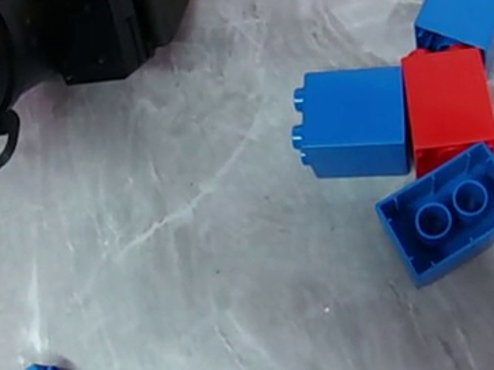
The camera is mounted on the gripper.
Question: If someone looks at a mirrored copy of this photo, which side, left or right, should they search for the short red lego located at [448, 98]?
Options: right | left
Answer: left

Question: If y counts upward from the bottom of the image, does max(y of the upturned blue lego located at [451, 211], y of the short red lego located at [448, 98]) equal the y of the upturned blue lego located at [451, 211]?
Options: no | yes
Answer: no

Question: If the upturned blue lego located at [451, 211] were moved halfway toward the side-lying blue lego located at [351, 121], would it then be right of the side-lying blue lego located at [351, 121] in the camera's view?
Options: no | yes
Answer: yes

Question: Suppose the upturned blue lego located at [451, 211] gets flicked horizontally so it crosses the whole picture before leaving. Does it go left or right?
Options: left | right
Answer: left

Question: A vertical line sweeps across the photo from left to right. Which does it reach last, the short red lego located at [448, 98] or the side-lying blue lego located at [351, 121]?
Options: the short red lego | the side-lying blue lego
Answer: the short red lego

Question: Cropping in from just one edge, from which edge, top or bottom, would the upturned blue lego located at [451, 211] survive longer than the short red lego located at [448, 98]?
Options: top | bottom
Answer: top

